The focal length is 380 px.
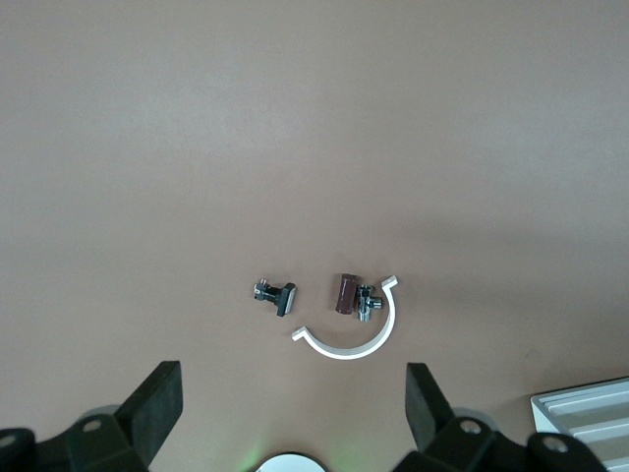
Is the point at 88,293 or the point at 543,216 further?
the point at 88,293

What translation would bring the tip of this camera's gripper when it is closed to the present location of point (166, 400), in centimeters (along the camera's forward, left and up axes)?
(-2.9, 4.4, 0.5)

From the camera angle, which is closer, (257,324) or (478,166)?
(478,166)

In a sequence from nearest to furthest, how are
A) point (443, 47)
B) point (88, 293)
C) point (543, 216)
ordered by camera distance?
point (443, 47), point (543, 216), point (88, 293)

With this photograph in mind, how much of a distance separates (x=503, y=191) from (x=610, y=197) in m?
0.167

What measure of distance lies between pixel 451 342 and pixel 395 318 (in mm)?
106

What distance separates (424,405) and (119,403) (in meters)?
0.743

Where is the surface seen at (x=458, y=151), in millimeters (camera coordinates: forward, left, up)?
(588, -218, 137)

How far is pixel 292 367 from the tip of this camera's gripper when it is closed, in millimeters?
531

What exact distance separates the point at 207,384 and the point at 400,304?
0.373 meters

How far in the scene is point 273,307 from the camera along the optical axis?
0.650m

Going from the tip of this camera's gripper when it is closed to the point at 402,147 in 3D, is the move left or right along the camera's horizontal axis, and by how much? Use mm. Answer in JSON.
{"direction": "right", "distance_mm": 142}

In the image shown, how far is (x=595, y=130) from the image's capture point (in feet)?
1.881

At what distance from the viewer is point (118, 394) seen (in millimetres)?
695

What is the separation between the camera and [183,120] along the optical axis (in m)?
0.597

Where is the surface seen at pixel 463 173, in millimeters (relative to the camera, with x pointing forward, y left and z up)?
(594, -228, 104)

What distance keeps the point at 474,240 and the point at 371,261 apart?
0.549ft

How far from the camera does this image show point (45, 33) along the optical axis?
58.1 cm

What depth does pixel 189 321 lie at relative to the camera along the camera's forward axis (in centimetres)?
66.1

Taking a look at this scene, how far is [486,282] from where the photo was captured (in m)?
0.625

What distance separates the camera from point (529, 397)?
2.171 feet

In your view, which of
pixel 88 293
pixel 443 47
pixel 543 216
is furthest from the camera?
pixel 88 293

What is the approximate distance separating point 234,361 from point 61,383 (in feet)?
1.084

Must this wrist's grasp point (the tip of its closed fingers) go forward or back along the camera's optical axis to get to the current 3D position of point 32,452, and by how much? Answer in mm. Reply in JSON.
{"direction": "back", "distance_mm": 66}

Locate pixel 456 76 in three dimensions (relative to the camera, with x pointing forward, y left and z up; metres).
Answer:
(0.567, -0.208, 0.246)

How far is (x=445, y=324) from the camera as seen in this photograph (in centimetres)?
64.2

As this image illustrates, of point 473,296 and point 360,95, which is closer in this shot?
point 360,95
